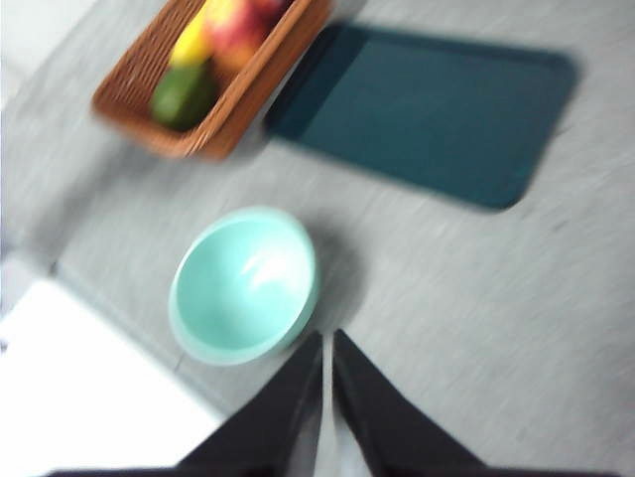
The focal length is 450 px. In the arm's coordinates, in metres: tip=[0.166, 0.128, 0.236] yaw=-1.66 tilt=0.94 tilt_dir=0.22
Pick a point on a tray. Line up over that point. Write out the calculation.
Tray: pixel (427, 109)
Where the gripper would land: (450, 430)
Error right in the picture ≈ 0.017 m (measured in the arm's xy plane; from this camera angle, the point appears left of the landing spot)
Error up in the picture ≈ 0.269 m
Picture right, in the arm's axes = (cos(yaw), sin(yaw)) = (cos(-1.66), sin(-1.66)) = (-0.089, -0.996)
Picture up, in the arm's axes = (-sin(yaw), cos(yaw)) = (0.996, -0.089)
Move = error right · picture right + error up · picture up = 0.017 · (-0.089, -0.996) + 0.269 · (0.996, -0.089) = (0.266, -0.041) m
Target = tip + move = (0.166, 0.128) + (0.266, -0.041) = (0.432, 0.087) m
Length of the move = √(0.266² + (-0.041)²) = 0.269 m
Lined up before moving (within 0.02 m)? 0.269 ≥ 0.02, so no
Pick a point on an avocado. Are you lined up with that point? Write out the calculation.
Avocado: pixel (183, 96)
Where the gripper would land: (450, 430)
Error right in the picture ≈ -0.226 m
Error up in the picture ≈ 0.327 m
Picture right, in the arm's axes = (cos(yaw), sin(yaw)) = (cos(-1.66), sin(-1.66)) = (-0.089, -0.996)
Picture up, in the arm's axes = (-sin(yaw), cos(yaw)) = (0.996, -0.089)
Move = error right · picture right + error up · picture up = -0.226 · (-0.089, -0.996) + 0.327 · (0.996, -0.089) = (0.346, 0.196) m
Target = tip + move = (0.166, 0.128) + (0.346, 0.196) = (0.512, 0.324) m
Length of the move = √(0.346² + 0.196²) = 0.398 m
Lined up (within 0.02 m)? 0.398 ≥ 0.02, so no
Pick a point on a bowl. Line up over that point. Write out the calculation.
Bowl: pixel (243, 284)
Where the gripper would land: (450, 430)
Error right in the picture ≈ -0.163 m
Error up in the picture ≈ 0.124 m
Picture right, in the arm's axes = (cos(yaw), sin(yaw)) = (cos(-1.66), sin(-1.66)) = (-0.089, -0.996)
Picture up, in the arm's axes = (-sin(yaw), cos(yaw)) = (0.996, -0.089)
Move = error right · picture right + error up · picture up = -0.163 · (-0.089, -0.996) + 0.124 · (0.996, -0.089) = (0.138, 0.151) m
Target = tip + move = (0.166, 0.128) + (0.138, 0.151) = (0.304, 0.279) m
Length of the move = √(0.138² + 0.151²) = 0.205 m
Lined up before moving (within 0.02 m)? 0.205 ≥ 0.02, so no
